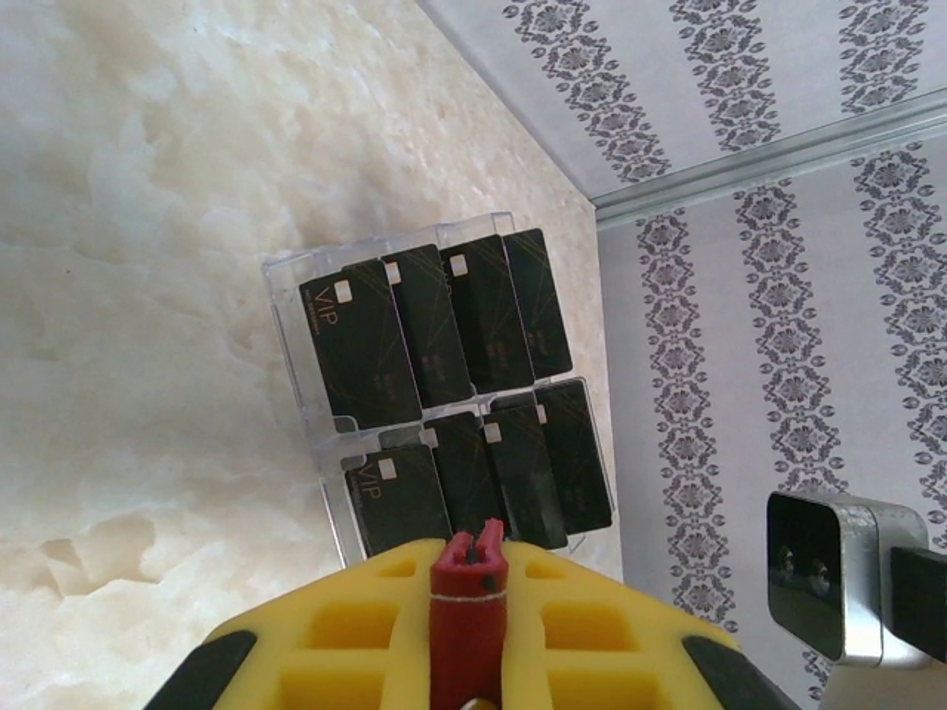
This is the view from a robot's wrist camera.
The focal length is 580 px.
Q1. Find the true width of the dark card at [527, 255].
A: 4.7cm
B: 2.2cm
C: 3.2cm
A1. B

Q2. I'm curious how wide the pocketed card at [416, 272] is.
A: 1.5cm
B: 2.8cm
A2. B

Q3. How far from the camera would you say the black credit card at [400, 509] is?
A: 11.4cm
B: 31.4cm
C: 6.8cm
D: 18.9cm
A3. B

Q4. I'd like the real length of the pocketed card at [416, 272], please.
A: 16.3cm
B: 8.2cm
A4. B

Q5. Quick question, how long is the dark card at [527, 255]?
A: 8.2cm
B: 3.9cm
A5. A

